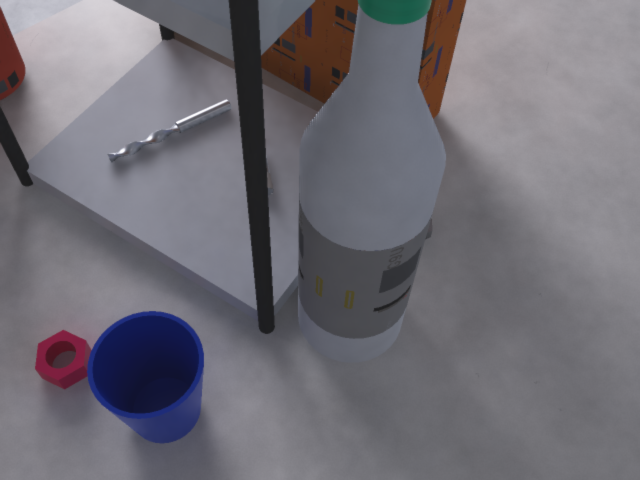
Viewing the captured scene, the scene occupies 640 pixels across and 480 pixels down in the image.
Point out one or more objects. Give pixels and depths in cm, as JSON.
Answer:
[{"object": "nut", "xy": [57, 348], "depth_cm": 51.2}, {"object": "cup", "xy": [149, 374], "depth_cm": 49.9}]

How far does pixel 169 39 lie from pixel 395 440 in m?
0.40

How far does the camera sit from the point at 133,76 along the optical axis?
63.9 centimetres

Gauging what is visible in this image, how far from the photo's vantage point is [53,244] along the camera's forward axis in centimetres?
56.7

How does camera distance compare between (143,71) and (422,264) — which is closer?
(422,264)

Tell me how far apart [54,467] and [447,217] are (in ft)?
1.11

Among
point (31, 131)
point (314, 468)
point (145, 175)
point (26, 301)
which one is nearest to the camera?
point (314, 468)

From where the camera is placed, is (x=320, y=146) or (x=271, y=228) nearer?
(x=320, y=146)

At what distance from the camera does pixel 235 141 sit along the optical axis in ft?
1.98

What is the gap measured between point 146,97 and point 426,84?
0.23m

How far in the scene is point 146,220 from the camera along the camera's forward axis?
0.56 metres

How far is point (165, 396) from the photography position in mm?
501

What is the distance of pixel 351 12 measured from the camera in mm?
551

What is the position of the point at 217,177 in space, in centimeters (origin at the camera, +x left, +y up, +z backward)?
(8.1, 4.9, -58.4)

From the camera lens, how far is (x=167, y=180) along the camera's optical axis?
581 mm

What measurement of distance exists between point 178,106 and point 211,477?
0.30m

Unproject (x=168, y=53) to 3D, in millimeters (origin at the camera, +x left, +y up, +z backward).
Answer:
(134, 164, -655)

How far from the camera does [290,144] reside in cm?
60.4
